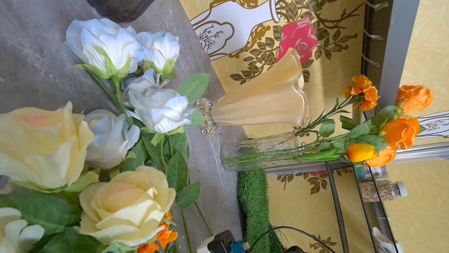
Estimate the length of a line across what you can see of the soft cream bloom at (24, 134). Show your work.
Actual span ≈ 4.7 cm
Opposite edges: (21, 108), (30, 181)
Span in pixels = √((30 - 21)² + (181 - 108)²) = 74 px
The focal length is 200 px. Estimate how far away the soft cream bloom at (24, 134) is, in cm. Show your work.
Distance from the camera = focal length · actual span / span in pixels = 200 · 4.7 / 74 = 12.7 cm
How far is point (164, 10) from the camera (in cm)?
42.0
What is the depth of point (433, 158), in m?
0.72
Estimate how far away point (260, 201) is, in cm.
72.3
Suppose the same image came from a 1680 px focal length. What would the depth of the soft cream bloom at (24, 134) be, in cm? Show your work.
Distance from the camera = focal length · actual span / span in pixels = 1680 · 4.7 / 74 = 106.7 cm
